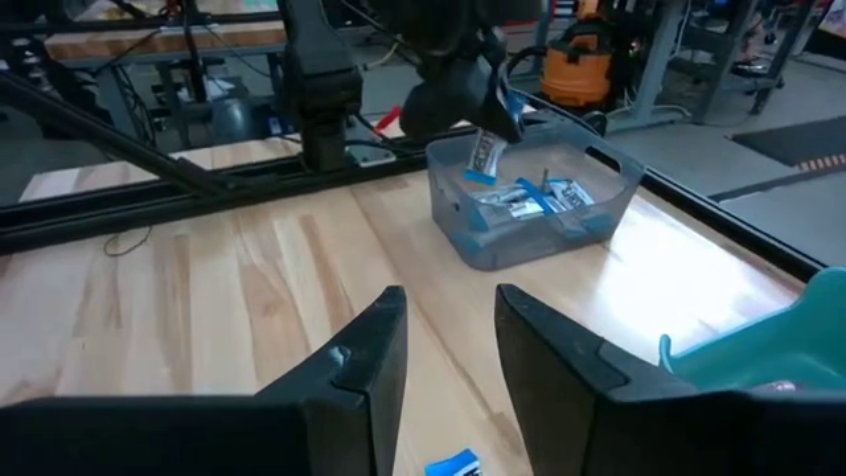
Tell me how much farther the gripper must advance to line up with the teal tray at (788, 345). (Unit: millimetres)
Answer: 178 mm along the approach axis.
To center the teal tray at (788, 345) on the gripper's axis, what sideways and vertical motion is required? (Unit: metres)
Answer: It's 0.267 m right and 0.137 m down in the gripper's frame.
